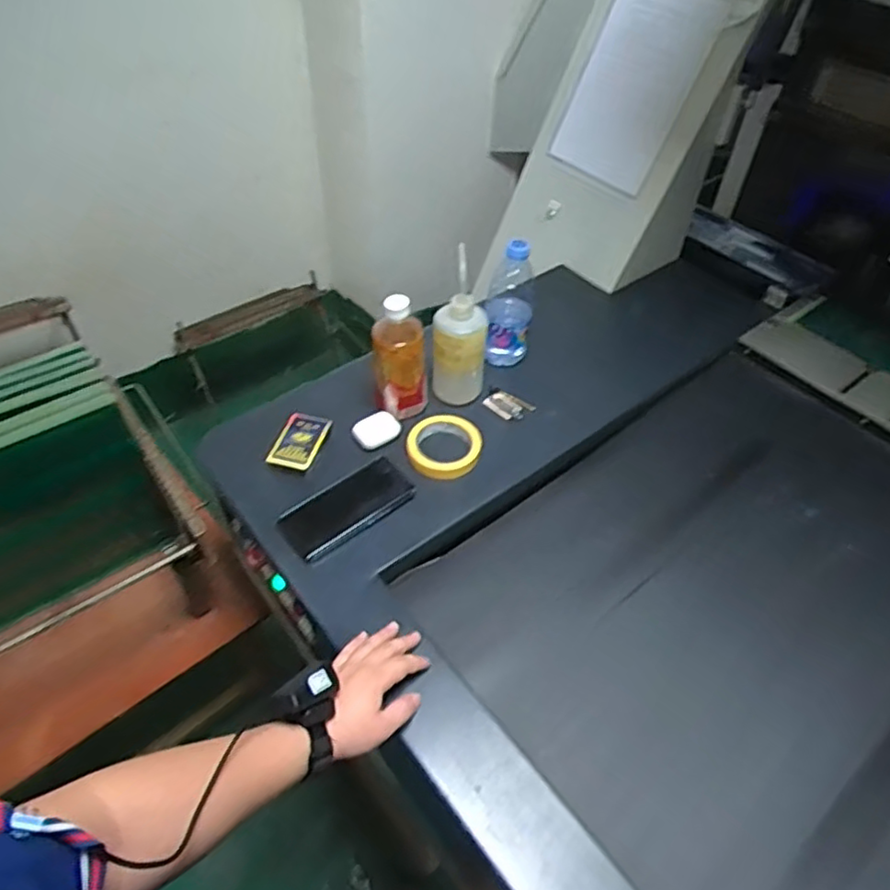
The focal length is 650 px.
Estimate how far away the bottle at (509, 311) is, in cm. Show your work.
Opposite edges: (511, 240), (510, 367)
Real span parallel to the image plane ≈ 19.0 cm
Apparent span = √((511 − 510)² + (367 − 240)²) = 127 px
Distance from the camera = focal length × real span ÷ apparent span = 650 × 19.0 ÷ 127 = 97.2 cm
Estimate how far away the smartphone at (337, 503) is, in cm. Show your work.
Opposite edges: (289, 544), (402, 473)
Real span parallel to the image plane ≈ 17.3 cm
Apparent span = √((402 − 289)² + (544 − 473)²) = 133 px
Distance from the camera = focal length × real span ÷ apparent span = 650 × 17.3 ÷ 133 = 84.5 cm
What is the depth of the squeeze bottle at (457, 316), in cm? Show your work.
Opposite edges: (460, 242), (460, 406)
Real span parallel to the image plane ≈ 22.7 cm
Apparent span = 406 − 242 = 164 px
Distance from the camera = focal length × real span ÷ apparent span = 650 × 22.7 ÷ 164 = 90.0 cm
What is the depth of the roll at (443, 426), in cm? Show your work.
Opposite edges: (405, 446), (482, 446)
Real span parallel to the image plane ≈ 10.8 cm
Apparent span = 482 − 405 = 77 px
Distance from the camera = focal length × real span ÷ apparent span = 650 × 10.8 ÷ 77 = 91.2 cm
